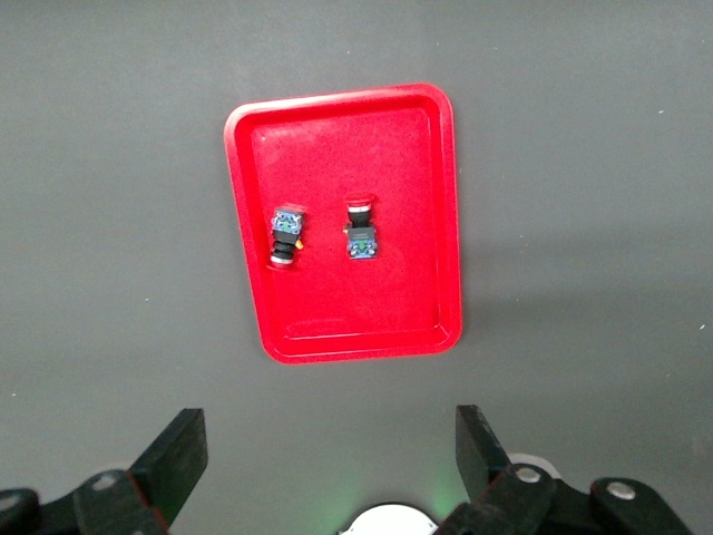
the red tray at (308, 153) in-plane end effector correction ... Left 5.4 centimetres, up 17.5 centimetres
the red tray observed depth ... 53.0 centimetres
